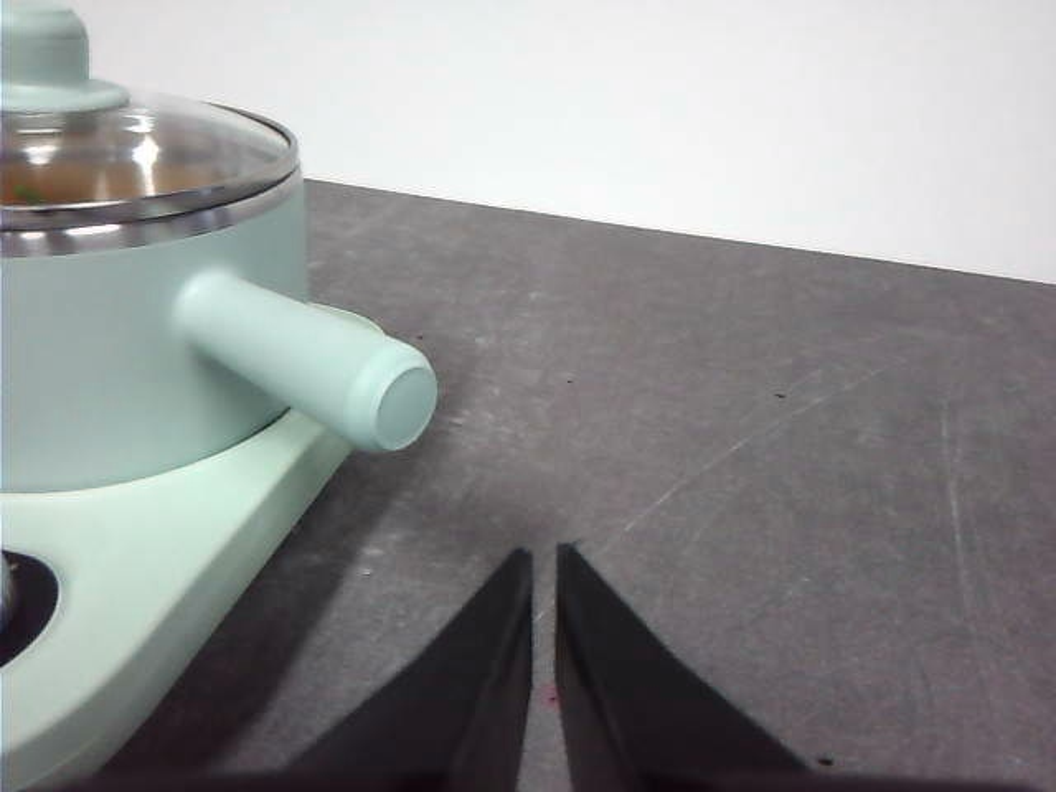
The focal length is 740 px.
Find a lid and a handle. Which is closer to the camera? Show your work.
Lid: pixel (93, 152), depth ≈ 25.2 cm
Handle: pixel (365, 383), depth ≈ 19.3 cm
Depths: 19.3 < 25.2
Closer: handle
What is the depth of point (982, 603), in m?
0.313
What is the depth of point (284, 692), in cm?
24.9
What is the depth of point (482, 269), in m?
0.588
